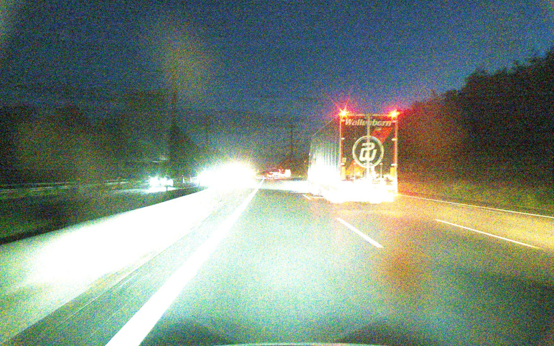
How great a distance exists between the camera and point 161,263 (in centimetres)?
788

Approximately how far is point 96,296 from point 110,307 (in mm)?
579

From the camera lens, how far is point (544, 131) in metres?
35.3

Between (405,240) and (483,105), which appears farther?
(483,105)

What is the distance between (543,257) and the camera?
29.6 feet

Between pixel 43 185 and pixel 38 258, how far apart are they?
154 feet

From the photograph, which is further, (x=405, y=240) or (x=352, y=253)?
(x=405, y=240)

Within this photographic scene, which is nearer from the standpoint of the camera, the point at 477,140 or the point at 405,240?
the point at 405,240

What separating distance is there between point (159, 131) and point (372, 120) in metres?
9.06

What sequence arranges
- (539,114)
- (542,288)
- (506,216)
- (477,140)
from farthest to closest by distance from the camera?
(477,140) > (539,114) > (506,216) > (542,288)

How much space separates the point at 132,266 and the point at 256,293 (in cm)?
263

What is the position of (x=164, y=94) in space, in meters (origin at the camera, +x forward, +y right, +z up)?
(13.89, -3.50, 2.15)

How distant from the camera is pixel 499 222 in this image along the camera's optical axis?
615 inches

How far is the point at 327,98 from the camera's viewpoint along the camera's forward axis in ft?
62.8

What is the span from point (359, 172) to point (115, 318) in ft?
49.8

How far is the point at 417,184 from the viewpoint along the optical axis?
4406 cm

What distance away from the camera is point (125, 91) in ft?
44.6

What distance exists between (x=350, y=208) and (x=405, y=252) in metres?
11.6

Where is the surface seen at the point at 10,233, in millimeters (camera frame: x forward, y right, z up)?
(4937, -2874, -636)

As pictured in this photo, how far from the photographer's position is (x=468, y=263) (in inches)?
329

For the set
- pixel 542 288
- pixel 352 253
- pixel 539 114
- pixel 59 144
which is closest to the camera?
pixel 542 288

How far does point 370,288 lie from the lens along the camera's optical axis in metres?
6.31

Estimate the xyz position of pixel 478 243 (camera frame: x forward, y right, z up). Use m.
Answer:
(10.76, 4.54, -1.62)
